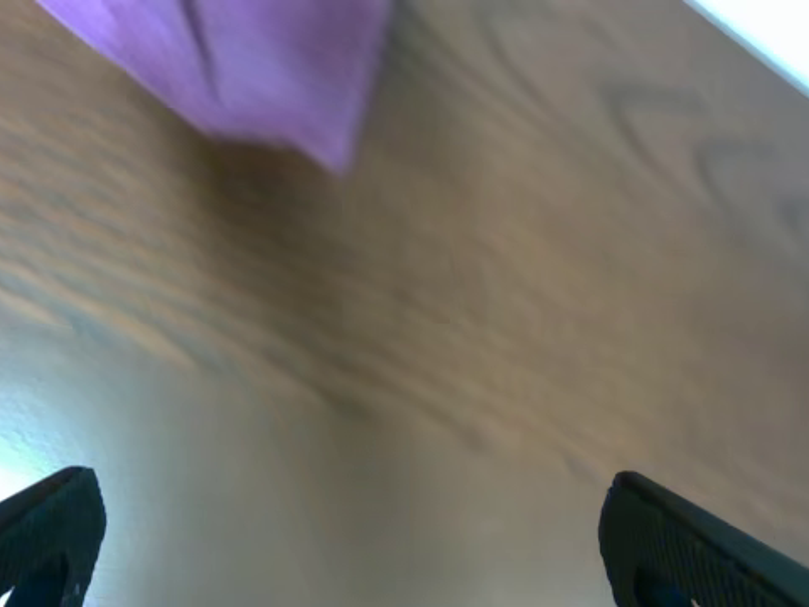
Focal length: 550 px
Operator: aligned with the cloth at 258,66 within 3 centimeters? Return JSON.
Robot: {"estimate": false}
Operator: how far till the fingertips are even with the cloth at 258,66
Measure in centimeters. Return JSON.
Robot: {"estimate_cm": 19.2}
